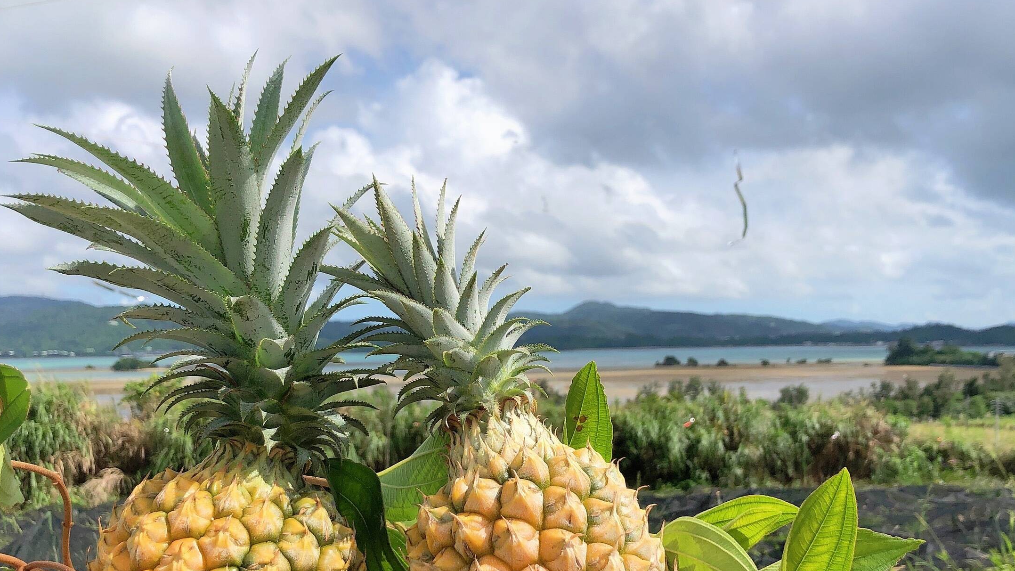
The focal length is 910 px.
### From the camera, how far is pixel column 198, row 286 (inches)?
The camera is 17.8 inches from pixel column 198, row 286.

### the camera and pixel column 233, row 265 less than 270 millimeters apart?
no

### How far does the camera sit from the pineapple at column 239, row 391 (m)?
That's 0.454 meters.

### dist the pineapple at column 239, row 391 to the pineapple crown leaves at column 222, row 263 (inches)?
Roughly 2.7 inches in a straight line.

